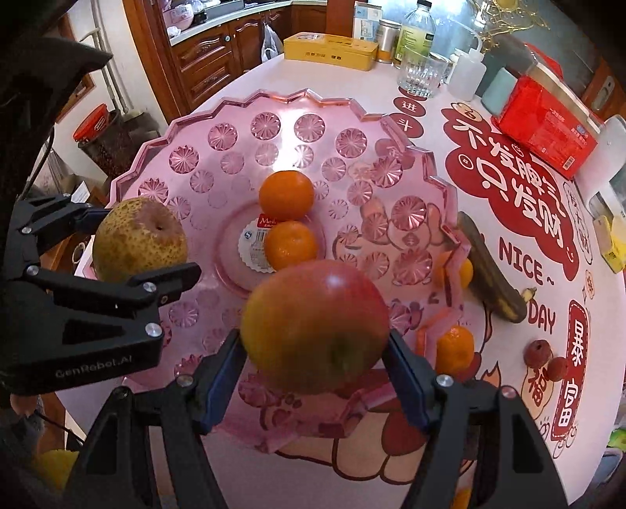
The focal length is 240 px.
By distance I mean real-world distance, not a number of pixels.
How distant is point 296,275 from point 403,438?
16.6 centimetres

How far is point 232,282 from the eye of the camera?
187 mm

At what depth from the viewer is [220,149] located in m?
0.20

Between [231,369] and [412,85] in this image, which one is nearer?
[231,369]

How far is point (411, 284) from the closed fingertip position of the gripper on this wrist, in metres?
0.07

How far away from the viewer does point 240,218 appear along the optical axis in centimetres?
20.7

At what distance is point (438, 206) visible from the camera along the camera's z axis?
147mm

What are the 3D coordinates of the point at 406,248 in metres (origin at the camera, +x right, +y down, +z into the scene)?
(0.065, -0.015, 0.160)

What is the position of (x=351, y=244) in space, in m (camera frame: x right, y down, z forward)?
(0.031, -0.020, 0.194)

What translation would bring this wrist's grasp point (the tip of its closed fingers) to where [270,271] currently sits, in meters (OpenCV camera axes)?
(-0.035, -0.035, 0.059)

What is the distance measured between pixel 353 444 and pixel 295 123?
0.28 metres

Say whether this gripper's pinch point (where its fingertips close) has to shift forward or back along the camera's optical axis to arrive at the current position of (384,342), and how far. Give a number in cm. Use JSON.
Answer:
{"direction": "back", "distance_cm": 3.4}

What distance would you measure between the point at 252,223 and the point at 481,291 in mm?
212

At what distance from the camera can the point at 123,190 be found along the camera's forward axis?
14.9 centimetres

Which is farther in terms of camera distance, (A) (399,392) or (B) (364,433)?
(B) (364,433)

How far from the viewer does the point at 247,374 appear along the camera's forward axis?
0.427 ft

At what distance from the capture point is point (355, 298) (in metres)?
0.09

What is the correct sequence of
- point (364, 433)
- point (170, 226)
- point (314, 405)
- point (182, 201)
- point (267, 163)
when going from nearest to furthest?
point (314, 405) → point (170, 226) → point (364, 433) → point (182, 201) → point (267, 163)

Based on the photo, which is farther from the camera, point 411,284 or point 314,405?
point 411,284

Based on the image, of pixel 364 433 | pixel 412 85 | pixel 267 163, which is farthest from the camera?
pixel 412 85

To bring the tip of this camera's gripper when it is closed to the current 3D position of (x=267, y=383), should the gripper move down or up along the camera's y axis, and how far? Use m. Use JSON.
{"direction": "down", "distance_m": 0.029}

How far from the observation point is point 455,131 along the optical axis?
0.928 feet

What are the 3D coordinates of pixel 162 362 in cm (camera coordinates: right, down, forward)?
(-9.3, 5.7, 11.7)

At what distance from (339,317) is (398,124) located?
12.13 inches

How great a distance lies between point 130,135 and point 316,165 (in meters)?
1.28

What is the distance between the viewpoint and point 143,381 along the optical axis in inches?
3.88

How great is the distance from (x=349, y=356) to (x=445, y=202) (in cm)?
12.4
